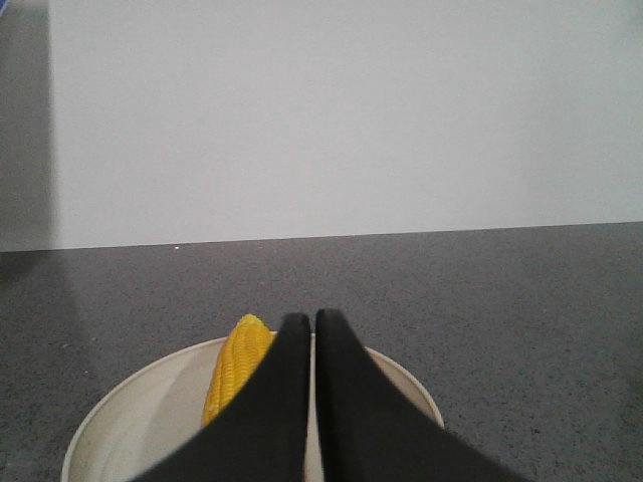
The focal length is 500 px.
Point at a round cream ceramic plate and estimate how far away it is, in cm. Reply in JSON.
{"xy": [122, 416], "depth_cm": 29.5}
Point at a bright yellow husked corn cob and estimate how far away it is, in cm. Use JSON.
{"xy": [238, 363], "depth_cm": 28.4}
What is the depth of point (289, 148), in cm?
65.2
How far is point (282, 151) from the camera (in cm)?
65.2
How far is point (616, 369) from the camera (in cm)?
36.6
